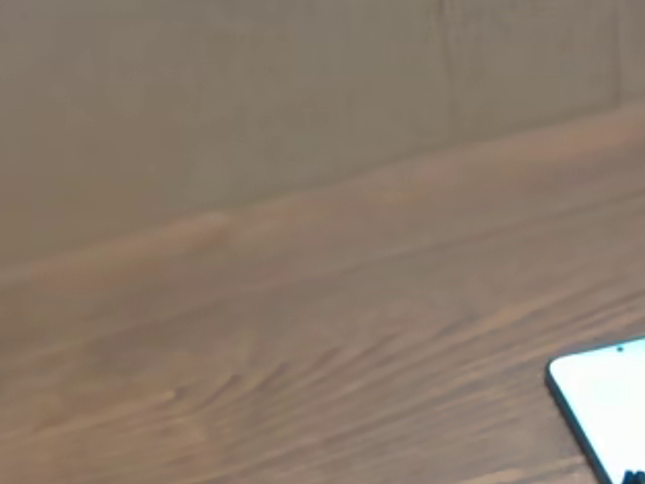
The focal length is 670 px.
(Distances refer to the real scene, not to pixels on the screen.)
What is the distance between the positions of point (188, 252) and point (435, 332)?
256 mm

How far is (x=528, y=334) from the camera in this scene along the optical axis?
1.211 feet

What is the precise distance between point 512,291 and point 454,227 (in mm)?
97

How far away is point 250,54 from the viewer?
57.2cm

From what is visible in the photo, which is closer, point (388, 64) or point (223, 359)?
point (223, 359)

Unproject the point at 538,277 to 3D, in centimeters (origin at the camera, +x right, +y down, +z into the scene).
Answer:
(13.2, 2.2, 41.4)

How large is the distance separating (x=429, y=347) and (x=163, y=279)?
9.55 inches

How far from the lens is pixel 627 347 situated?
330 mm

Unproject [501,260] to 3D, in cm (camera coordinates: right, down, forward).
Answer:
(11.6, 1.3, 44.0)

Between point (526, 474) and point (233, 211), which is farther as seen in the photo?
point (233, 211)

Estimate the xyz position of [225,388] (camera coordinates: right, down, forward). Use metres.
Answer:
(-0.058, 0.087, 0.390)

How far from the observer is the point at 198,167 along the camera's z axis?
1.999 feet

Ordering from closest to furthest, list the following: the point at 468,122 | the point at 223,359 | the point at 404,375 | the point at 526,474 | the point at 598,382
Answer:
the point at 526,474 < the point at 598,382 < the point at 404,375 < the point at 223,359 < the point at 468,122

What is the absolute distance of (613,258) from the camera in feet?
1.356

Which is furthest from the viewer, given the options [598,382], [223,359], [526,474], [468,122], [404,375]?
[468,122]

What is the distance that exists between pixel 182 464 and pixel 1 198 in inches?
14.81

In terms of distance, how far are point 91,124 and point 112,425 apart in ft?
0.984

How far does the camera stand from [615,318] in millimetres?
365

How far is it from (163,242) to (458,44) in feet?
1.009

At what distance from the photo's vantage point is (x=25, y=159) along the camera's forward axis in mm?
591

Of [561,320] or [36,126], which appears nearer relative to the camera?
[561,320]

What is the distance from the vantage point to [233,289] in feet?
1.610

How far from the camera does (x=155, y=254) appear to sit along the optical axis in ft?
1.896
